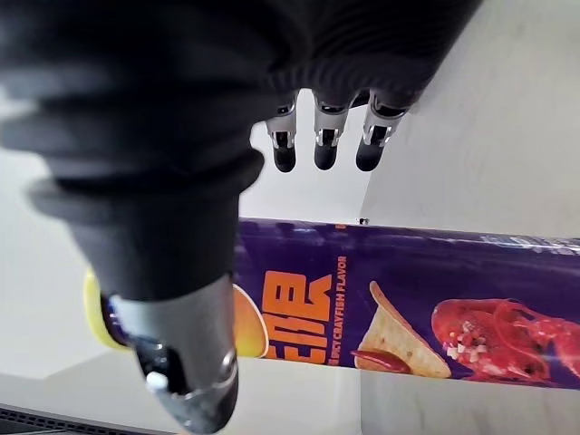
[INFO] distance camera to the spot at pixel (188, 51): 1.6 inches
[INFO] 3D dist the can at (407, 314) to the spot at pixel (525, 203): 8.1 inches
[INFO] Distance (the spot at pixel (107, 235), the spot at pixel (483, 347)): 5.5 inches
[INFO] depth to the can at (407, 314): 4.5 inches
